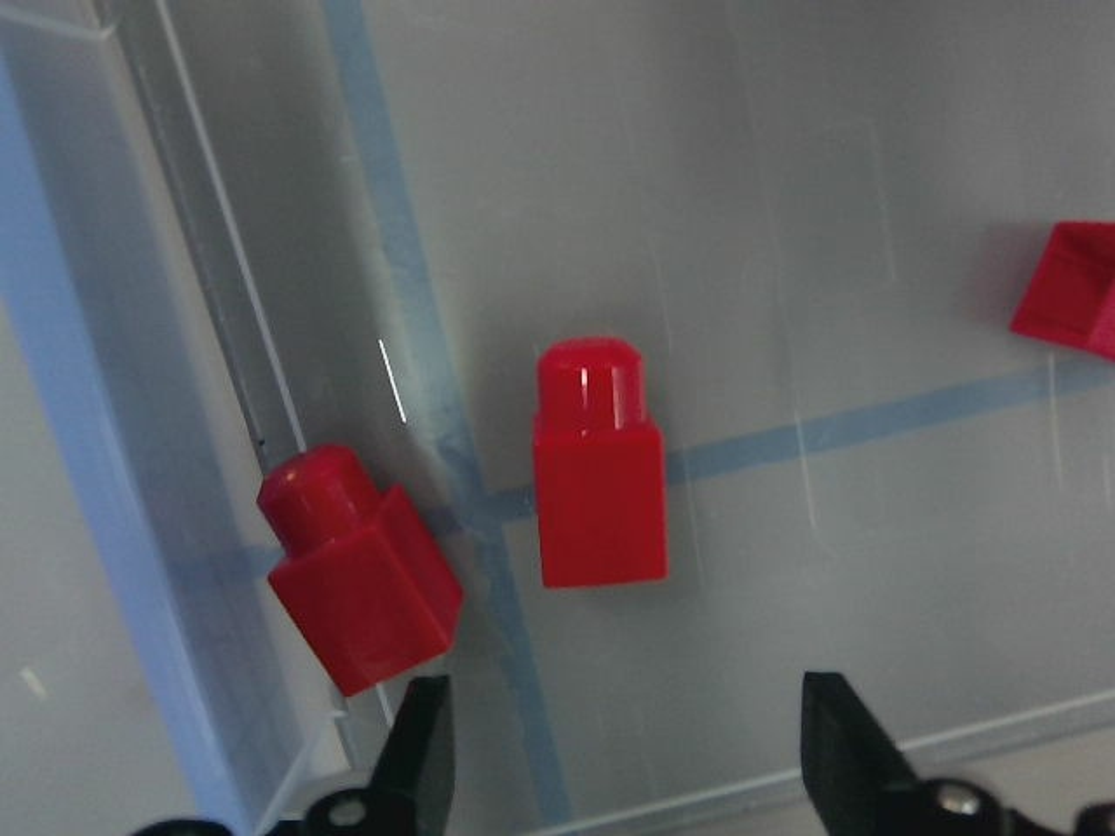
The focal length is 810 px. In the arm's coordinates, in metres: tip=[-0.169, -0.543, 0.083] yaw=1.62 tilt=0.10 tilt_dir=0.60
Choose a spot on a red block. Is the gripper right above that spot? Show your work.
Red block: pixel (366, 584)
Where the gripper would land: (592, 564)
Error right in the picture ≈ -0.057 m
Error up in the picture ≈ 0.012 m (measured in the arm's xy plane; from this camera angle, the point appears below the landing spot)
Picture right, in the arm's axes = (cos(yaw), sin(yaw)) = (cos(1.62), sin(1.62)) = (-0.049, 0.999)
Picture up, in the arm's axes = (-sin(yaw), cos(yaw)) = (-0.999, -0.049)
Move = error right × picture right + error up × picture up = -0.057 × (-0.049, 0.999) + 0.012 × (-0.999, -0.049) = (-0.009, -0.058) m
Target = tip + move = (-0.169, -0.543) + (-0.009, -0.058) = (-0.178, -0.601) m
Length of the move = √((-0.009)² + (-0.058)²) = 0.059 m
Lined up (within 0.02 m)? 0.059 ≥ 0.02, so no
